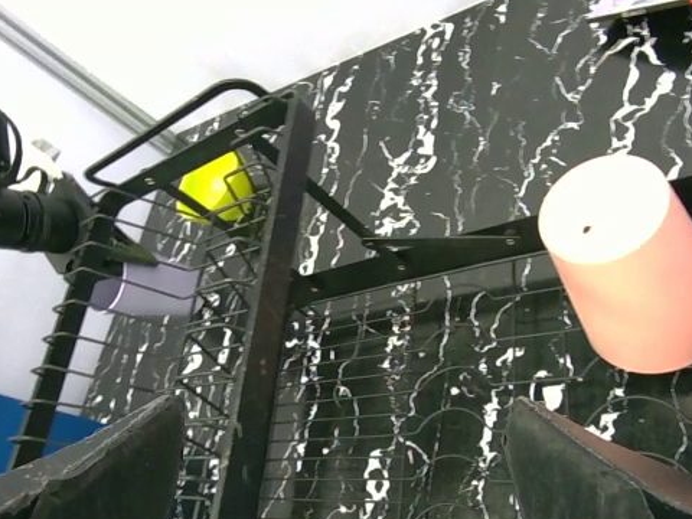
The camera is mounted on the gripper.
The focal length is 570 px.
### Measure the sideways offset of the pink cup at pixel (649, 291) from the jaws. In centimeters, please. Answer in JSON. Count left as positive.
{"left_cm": -15.2}

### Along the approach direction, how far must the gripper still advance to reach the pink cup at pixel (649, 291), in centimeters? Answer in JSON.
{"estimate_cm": 11.4}

